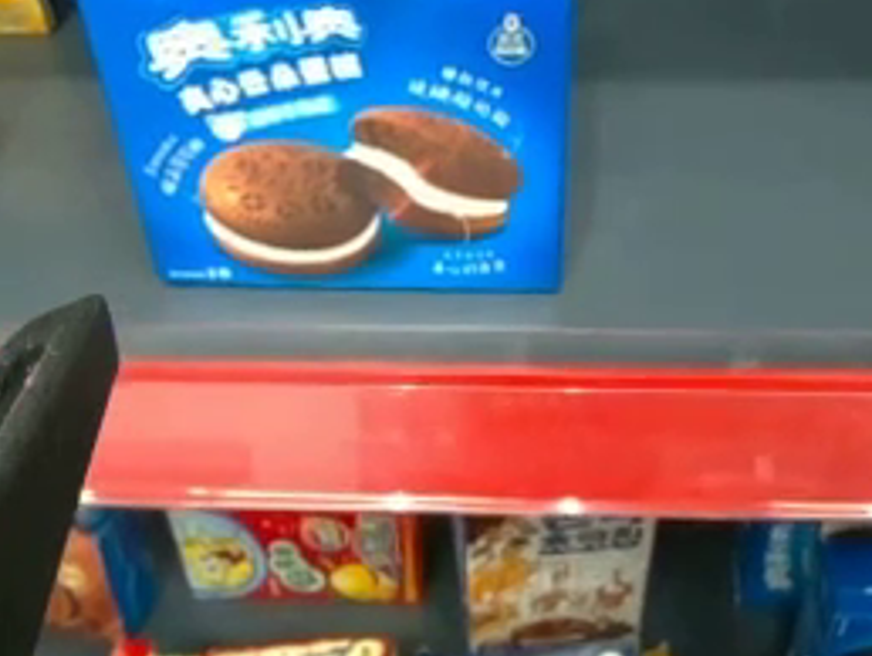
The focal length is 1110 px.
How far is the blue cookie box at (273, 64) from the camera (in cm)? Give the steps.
Physical size ≈ 9.7 cm
Endpoints: (99, 64), (569, 64)
Size in pixels = 569 − 99 = 470 px
Depth = focal length × physical size / size in pixels = 1110 × 9.7 / 470 = 22.9 cm
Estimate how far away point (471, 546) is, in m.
0.583
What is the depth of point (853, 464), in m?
0.259
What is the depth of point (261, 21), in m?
0.220
